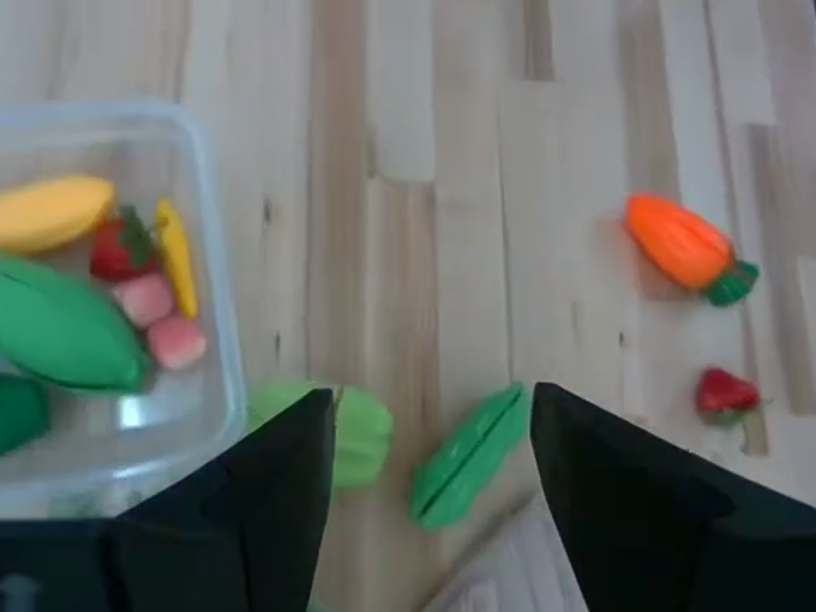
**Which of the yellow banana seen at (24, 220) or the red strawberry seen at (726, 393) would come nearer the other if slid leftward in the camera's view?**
The red strawberry

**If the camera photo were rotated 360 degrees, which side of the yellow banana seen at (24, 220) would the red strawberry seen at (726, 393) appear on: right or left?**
Right

